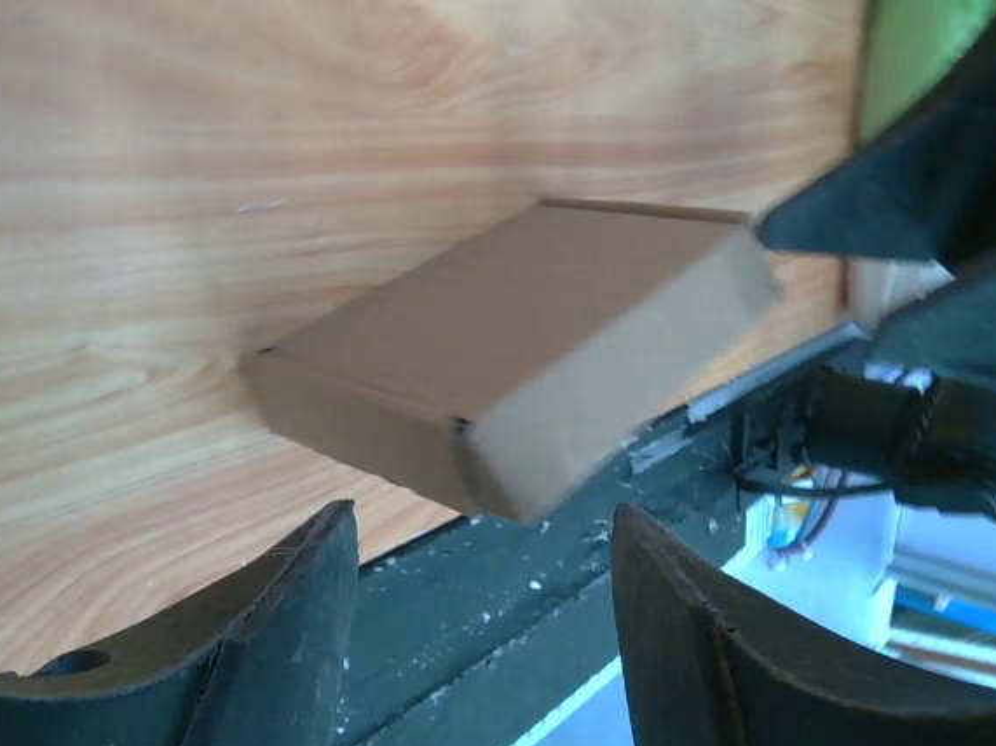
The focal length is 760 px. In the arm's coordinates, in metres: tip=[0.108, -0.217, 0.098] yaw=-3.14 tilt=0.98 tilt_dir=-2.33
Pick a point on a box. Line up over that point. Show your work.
Box: pixel (478, 379)
Where the gripper would land: (247, 430)
Offset right in the picture ≈ 0.019 m
Offset up in the picture ≈ 0.022 m
Picture right, in the arm's axes = (cos(yaw), sin(yaw)) = (cos(-3.14), sin(-3.14)) = (-1.000, -0.002)
Picture up, in the arm's axes = (-sin(yaw), cos(yaw)) = (0.002, -1.000)
Move = offset right × picture right + offset up × picture up = 0.019 × (-1.000, -0.002) + 0.022 × (0.002, -1.000) = (-0.019, -0.022) m
New position = tip + move = (0.108, -0.217) + (-0.019, -0.022) = (0.089, -0.239) m
Length of the move = √((-0.019)² + (-0.022)²) = 0.029 m
Already lined up (within 0.02 m)? 0.029 ≥ 0.02, so no
